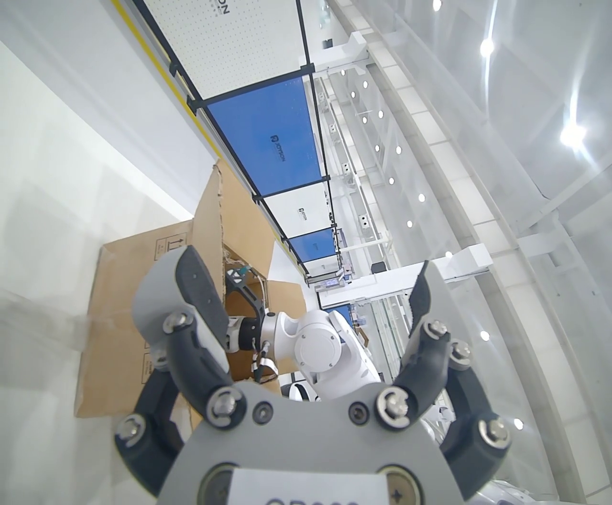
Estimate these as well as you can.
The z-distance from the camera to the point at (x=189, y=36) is 155.7 cm.
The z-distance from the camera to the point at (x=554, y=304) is 486.5 cm.
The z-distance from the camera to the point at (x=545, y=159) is 432.6 cm.
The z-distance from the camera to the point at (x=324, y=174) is 316.1 cm.
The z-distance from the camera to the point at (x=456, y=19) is 480.7 cm.
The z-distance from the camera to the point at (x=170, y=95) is 171.7 cm.
